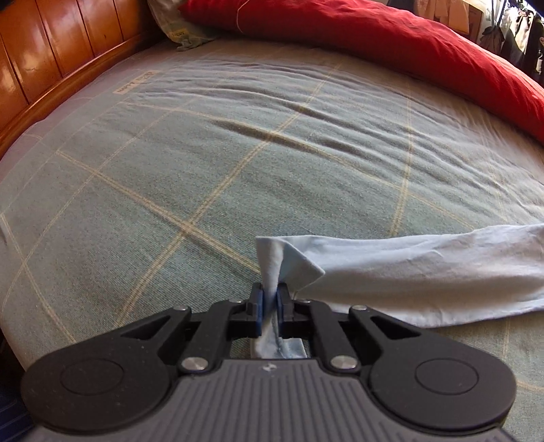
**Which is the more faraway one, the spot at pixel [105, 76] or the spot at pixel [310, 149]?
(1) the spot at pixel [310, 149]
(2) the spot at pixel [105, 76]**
(2) the spot at pixel [105, 76]

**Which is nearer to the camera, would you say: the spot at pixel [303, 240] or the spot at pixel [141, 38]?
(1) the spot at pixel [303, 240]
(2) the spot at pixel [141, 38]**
(1) the spot at pixel [303, 240]

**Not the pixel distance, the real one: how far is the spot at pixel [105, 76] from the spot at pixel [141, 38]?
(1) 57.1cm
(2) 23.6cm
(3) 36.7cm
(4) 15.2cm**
(2) 23.6cm

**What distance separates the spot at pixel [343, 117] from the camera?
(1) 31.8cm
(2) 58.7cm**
(1) 31.8cm

